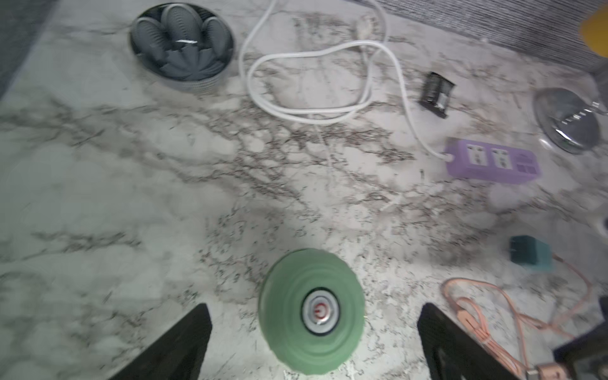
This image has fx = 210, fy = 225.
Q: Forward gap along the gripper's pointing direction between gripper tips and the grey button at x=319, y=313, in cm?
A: 3.0 cm
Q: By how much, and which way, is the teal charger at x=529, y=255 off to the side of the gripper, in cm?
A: 32.0 cm to the right
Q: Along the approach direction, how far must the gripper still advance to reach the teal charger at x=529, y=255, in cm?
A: 17.6 cm
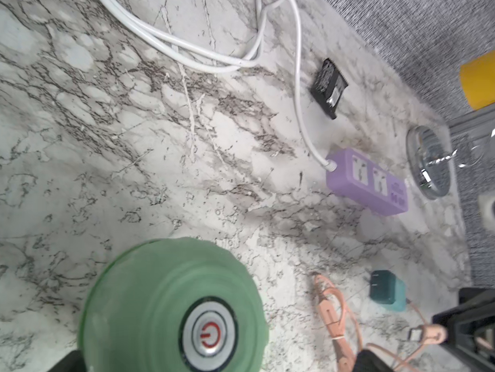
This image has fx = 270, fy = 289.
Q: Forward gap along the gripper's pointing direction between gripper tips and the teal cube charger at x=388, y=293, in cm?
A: 20.7 cm
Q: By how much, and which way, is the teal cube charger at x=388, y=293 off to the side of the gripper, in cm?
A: 22.6 cm to the right
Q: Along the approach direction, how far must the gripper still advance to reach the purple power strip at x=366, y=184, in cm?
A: 27.5 cm
